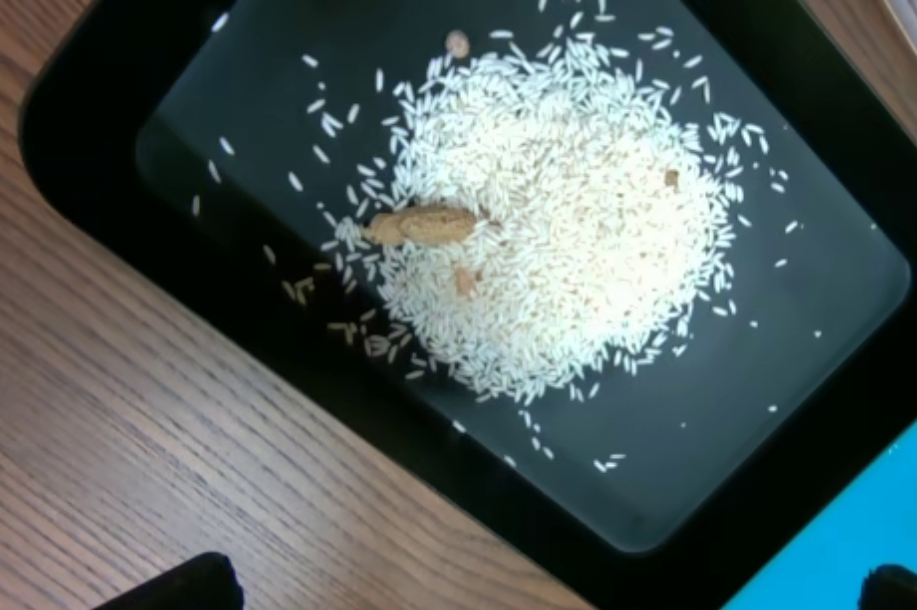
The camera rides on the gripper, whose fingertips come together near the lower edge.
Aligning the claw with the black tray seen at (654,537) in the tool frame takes 4.4 cm right and 11.6 cm down.
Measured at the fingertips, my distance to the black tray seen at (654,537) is 18.9 cm.
